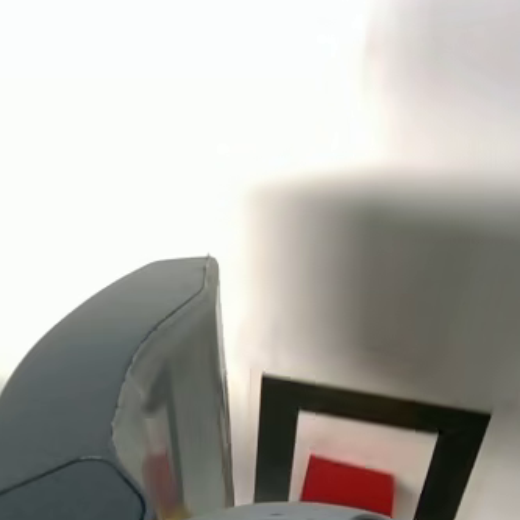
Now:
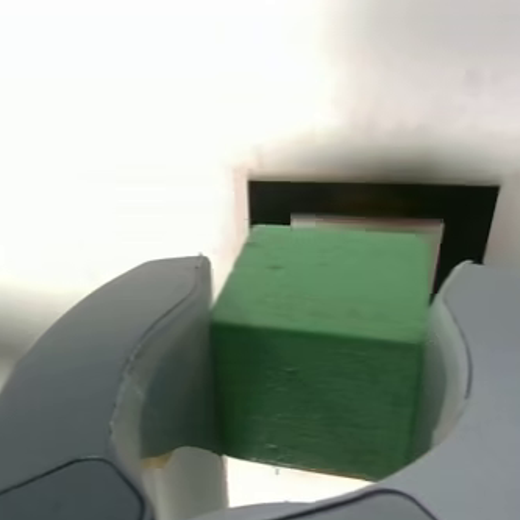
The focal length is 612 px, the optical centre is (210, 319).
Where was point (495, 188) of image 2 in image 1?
[487, 416]
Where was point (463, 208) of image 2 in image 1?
[454, 427]
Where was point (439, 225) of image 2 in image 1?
[433, 436]
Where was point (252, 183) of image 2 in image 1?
[265, 379]
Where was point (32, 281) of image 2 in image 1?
hidden
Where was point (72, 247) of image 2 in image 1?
hidden
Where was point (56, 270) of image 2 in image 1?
hidden
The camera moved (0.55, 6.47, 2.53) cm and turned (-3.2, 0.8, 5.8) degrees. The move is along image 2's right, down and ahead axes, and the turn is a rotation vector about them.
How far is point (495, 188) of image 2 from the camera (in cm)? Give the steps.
In image 1: (487, 416)
Lens distortion: small
Without the rotation = (487, 416) rotated by (3.2, -0.8, -5.8) degrees = (482, 353)
Shift in y = 353 - 188 = 165 px
Pixels from centre = 353 - 319 = 34 px
Depth = (focal length * move down - pixels from centre * move ahead) / shift = (612 * 6.47 - 34 * 2.53) / 165 = (3959.64 - 86.02) / 165 = 3873.62 / 165 = 23.5 cm
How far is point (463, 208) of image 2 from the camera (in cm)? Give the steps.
In image 1: (454, 427)
Lens distortion: small
Without the rotation = (454, 427) rotated by (3.2, -0.8, -5.8) degrees = (450, 367)
Shift in y = 367 - 208 = 159 px
Pixels from centre = 367 - 319 = 48 px
Depth = (focal length * move down - pixels from centre * move ahead) / shift = (612 * 6.47 - 48 * 2.53) / 159 = (3959.64 - 121.44) / 159 = 3838.2 / 159 = 24.1 cm
